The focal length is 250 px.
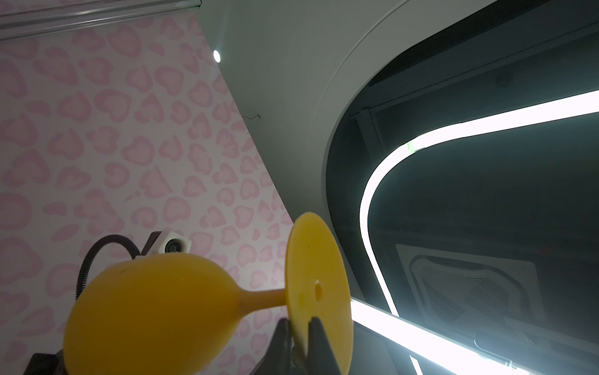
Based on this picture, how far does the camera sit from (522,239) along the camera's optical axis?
64.31 inches

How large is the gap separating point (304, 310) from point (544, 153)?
196.4cm

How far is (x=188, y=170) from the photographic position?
710 millimetres

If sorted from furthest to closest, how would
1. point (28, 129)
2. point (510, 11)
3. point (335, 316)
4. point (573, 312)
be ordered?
point (573, 312), point (510, 11), point (28, 129), point (335, 316)

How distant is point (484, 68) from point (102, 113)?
1956 mm

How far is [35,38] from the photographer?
1.721 ft

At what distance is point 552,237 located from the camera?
152.0 centimetres

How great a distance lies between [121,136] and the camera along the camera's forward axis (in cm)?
61.6

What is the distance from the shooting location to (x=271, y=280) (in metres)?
0.860

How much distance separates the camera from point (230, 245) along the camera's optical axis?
781 mm

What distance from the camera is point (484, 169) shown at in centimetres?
170.1

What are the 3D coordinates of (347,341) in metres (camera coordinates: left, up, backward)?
(-0.025, -0.075, -0.127)

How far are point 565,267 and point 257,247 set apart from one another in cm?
188.5

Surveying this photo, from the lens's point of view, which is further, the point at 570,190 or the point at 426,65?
the point at 426,65

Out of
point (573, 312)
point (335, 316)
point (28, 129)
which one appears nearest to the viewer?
point (335, 316)

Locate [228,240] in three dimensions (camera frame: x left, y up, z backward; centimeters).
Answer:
(22.5, -15.6, -77.7)

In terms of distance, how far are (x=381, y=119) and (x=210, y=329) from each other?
2.358 m

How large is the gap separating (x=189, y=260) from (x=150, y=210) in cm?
60.3

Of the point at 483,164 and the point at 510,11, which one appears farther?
the point at 483,164

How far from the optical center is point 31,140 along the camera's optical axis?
51.9 centimetres

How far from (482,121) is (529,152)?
1.603ft

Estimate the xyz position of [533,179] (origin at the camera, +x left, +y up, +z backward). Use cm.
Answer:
(-143.4, 4.3, -153.0)

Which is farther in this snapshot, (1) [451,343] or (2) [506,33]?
(2) [506,33]
